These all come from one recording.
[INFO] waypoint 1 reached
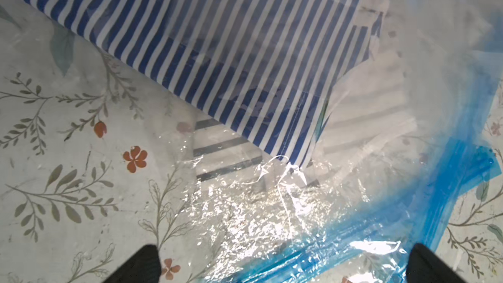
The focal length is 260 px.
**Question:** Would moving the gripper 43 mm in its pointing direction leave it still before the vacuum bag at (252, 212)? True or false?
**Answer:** True

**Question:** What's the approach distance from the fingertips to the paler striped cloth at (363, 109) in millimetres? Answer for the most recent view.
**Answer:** Approx. 149 mm

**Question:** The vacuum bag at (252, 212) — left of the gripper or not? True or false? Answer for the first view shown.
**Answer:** True

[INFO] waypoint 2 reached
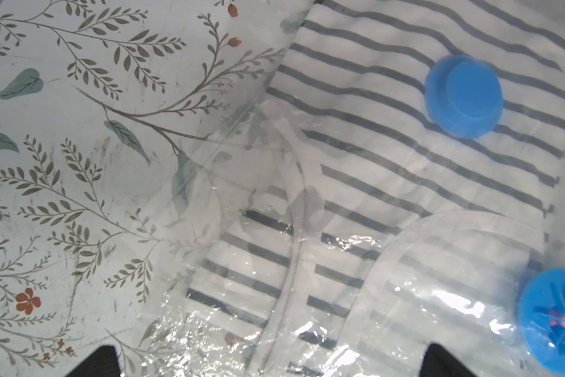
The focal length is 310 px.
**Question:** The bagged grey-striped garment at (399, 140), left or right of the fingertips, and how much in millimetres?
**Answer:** 89 mm to the right

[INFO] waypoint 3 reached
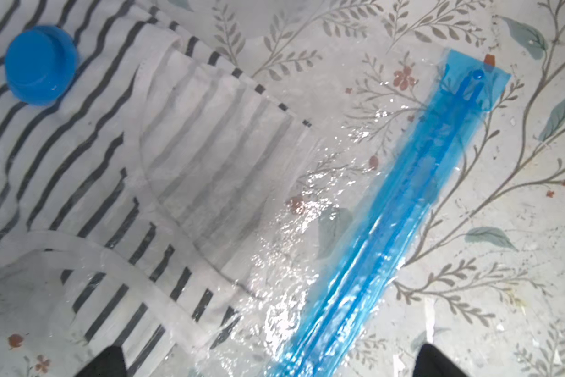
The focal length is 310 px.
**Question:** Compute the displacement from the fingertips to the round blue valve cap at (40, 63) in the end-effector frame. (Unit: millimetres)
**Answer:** 152 mm to the left, then 64 mm up, then 155 mm forward

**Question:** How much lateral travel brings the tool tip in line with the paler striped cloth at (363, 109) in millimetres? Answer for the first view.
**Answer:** 75 mm to the right

